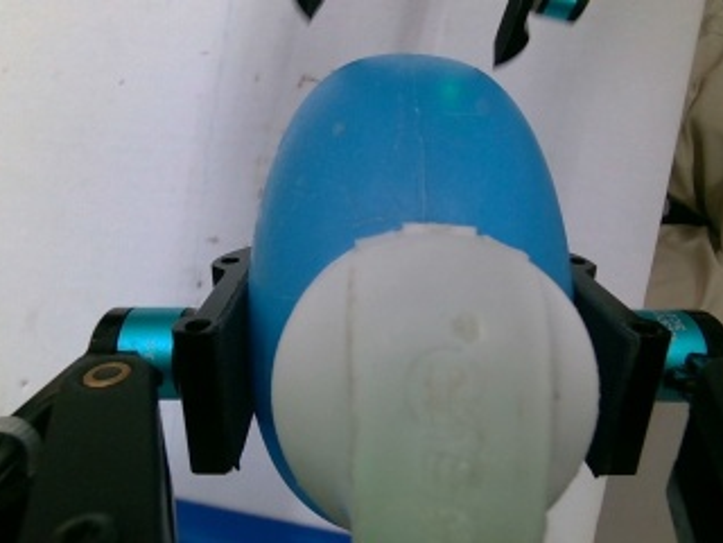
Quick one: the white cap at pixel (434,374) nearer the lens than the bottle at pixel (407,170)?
yep
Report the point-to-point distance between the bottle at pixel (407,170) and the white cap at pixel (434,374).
Approximately 33 mm.
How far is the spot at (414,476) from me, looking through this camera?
It's roughly 51 mm from the lens.
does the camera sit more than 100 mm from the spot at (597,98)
yep
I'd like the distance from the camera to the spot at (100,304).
The spot at (100,304) sits about 337 mm away.
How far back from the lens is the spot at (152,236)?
About 333 mm from the camera.
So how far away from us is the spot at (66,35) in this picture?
About 330 mm from the camera.
